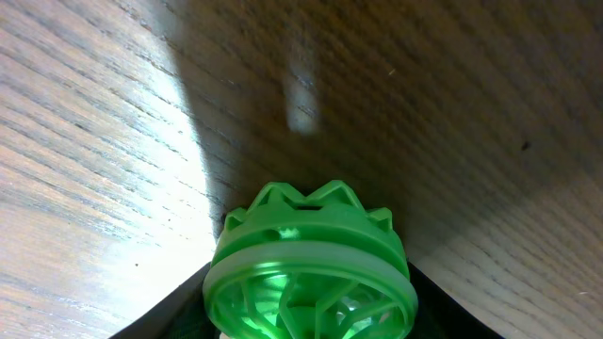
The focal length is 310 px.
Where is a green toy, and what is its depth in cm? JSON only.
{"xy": [306, 279], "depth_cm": 6.5}
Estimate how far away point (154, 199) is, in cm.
8.3
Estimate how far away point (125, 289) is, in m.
0.116
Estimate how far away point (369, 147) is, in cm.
6.9
